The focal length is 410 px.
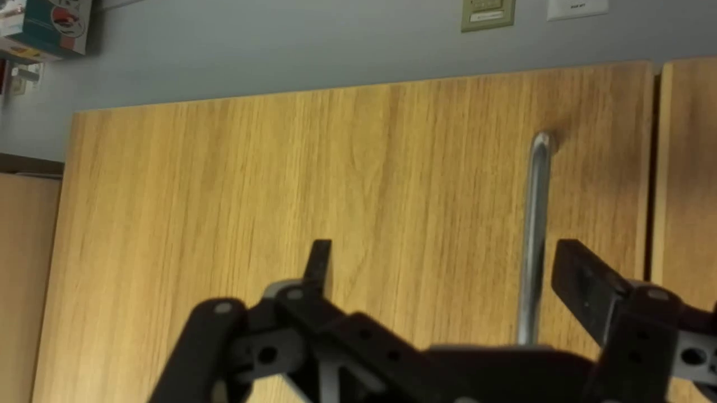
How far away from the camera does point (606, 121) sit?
192 mm

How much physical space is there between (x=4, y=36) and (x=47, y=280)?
873 millimetres

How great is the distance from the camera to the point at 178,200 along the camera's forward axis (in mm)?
321

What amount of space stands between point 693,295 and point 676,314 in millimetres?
90

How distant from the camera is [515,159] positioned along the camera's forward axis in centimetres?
20.9

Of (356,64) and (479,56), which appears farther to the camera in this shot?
(356,64)

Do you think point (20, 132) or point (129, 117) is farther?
point (20, 132)

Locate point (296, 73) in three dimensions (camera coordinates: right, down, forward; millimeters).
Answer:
(-114, -231, 734)

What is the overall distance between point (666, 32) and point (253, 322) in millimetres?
584

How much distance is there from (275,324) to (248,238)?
0.596 ft

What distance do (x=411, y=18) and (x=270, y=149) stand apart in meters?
0.46

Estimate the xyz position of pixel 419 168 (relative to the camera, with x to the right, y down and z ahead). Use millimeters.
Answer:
(33, -19, 232)

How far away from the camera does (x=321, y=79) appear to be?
0.71 meters

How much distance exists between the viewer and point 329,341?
9.1 centimetres

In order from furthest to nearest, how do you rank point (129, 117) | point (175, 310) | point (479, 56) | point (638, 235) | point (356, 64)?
point (356, 64)
point (479, 56)
point (129, 117)
point (175, 310)
point (638, 235)

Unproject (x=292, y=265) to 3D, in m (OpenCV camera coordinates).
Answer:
(-0.044, 0.041, 0.267)

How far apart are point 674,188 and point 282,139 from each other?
8.56 inches

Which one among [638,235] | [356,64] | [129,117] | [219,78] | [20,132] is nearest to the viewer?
[638,235]

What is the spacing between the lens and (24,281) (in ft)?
1.09

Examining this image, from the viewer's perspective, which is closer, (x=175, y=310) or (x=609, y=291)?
(x=609, y=291)

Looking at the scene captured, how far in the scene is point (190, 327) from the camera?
10.1 centimetres

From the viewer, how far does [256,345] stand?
112 millimetres

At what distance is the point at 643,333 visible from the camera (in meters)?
0.09
